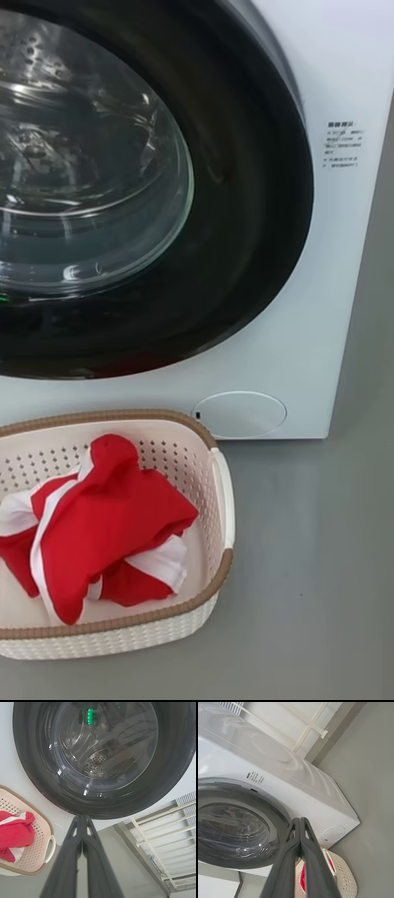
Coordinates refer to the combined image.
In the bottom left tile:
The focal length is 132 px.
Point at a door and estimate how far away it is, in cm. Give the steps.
Position in the image: (179, 756)
Edges: (20, 760), (191, 760)
Span in the image = 191 - 20 = 171 px
Actual span ~ 47.7 cm
Distance from the camera = focal length * actual span / span in the image = 132 * 47.7 / 171 = 36.8 cm
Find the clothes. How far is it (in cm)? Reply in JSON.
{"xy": [8, 835], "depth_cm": 37.6}
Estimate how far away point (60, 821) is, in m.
0.573
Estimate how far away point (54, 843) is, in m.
0.478
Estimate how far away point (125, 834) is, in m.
1.662
